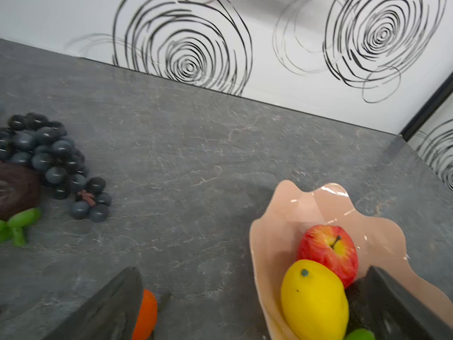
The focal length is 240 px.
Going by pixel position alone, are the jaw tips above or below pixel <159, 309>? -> Above.
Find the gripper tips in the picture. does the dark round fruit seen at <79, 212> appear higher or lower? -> Higher.
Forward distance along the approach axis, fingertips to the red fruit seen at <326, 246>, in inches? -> 5.2 inches.
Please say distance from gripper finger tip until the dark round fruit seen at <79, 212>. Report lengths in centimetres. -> 23.7 centimetres.
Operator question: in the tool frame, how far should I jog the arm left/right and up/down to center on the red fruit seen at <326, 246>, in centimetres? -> 8.5 centimetres right, then 13.6 centimetres down.
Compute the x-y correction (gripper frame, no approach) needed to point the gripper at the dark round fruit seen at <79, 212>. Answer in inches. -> 7.0 inches left, then 3.3 inches down.
